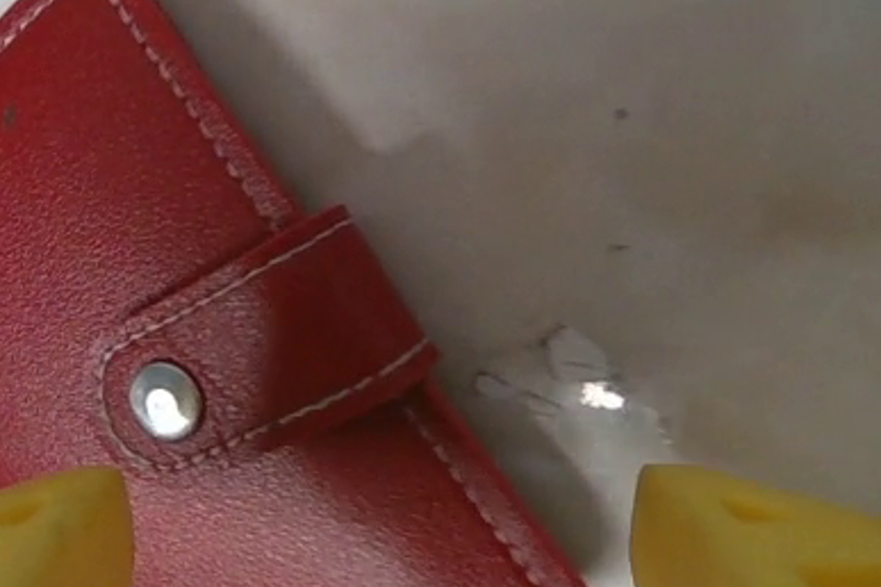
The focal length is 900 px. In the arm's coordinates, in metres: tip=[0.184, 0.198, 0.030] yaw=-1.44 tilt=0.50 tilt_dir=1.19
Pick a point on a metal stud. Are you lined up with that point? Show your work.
Metal stud: at (165, 399)
Going straight down, the gripper lands at: (421, 461)
Offset right in the picture ≈ -0.030 m
Offset up in the picture ≈ 0.005 m
Picture right, in the arm's axes = (cos(yaw), sin(yaw)) = (cos(-1.44), sin(-1.44)) = (0.130, -0.991)
Picture up, in the arm's axes = (-sin(yaw), cos(yaw)) = (0.991, 0.130)
Move = offset right * picture right + offset up * picture up = -0.030 * (0.130, -0.991) + 0.005 * (0.991, 0.130) = (0.001, 0.030) m
Target = tip + move = (0.184, 0.198) + (0.001, 0.030) = (0.185, 0.228) m
Length of the move = sqrt(0.001^2 + 0.030^2) = 0.030 m
Lined up (within 0.02 m)? 0.030 >= 0.02, so no
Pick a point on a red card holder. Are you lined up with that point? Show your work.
Red card holder: at (69, 224)
Going straight down, the gripper lands at: (421, 461)
Offset right in the picture ≈ -0.046 m
Offset up in the picture ≈ 0.023 m
Picture right, in the arm's axes = (cos(yaw), sin(yaw)) = (cos(-1.44), sin(-1.44)) = (0.130, -0.991)
Picture up, in the arm's axes = (-sin(yaw), cos(yaw)) = (0.991, 0.130)
Move = offset right * picture right + offset up * picture up = -0.046 * (0.130, -0.991) + 0.023 * (0.991, 0.130) = (0.017, 0.049) m
Target = tip + move = (0.184, 0.198) + (0.017, 0.049) = (0.201, 0.247) m
Length of the move = sqrt(0.017^2 + 0.049^2) = 0.052 m
Lined up (within 0.02 m)? 0.052 >= 0.02, so no
